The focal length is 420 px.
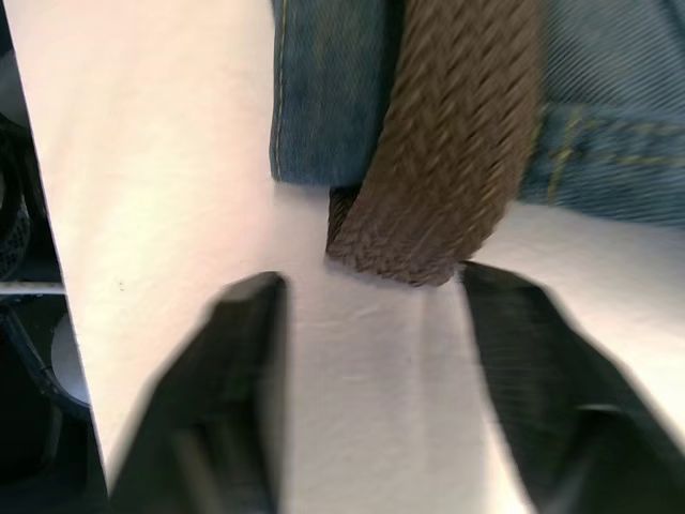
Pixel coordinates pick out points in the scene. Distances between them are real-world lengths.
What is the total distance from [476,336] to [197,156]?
0.355 ft

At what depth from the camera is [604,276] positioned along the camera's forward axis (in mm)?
108

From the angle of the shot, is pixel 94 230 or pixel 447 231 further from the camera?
pixel 94 230

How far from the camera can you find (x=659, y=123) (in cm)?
9.6

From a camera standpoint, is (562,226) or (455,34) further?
(562,226)

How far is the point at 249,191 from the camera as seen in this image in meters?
0.137

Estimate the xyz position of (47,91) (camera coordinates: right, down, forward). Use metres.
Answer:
(-0.117, -0.064, 0.165)

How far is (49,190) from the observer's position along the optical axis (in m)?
0.150

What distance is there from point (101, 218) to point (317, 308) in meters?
0.086

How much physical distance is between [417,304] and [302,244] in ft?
0.128

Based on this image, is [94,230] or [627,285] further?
[94,230]

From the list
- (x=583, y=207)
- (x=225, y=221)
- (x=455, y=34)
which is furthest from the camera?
(x=225, y=221)

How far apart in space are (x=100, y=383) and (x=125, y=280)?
0.033 meters

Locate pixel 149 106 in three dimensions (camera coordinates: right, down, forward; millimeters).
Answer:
(-71, -54, 155)

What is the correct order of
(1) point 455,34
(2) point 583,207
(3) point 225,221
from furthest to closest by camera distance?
(3) point 225,221
(2) point 583,207
(1) point 455,34

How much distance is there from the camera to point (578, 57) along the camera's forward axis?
0.103 meters

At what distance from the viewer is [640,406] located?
0.063 m

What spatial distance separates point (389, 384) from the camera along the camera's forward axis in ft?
0.371

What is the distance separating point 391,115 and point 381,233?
29mm

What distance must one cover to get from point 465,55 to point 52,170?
0.493ft

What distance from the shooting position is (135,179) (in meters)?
0.148

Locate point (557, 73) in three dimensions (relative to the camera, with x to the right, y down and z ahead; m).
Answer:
(0.054, -0.044, 0.102)

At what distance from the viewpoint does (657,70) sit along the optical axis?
3.95 inches
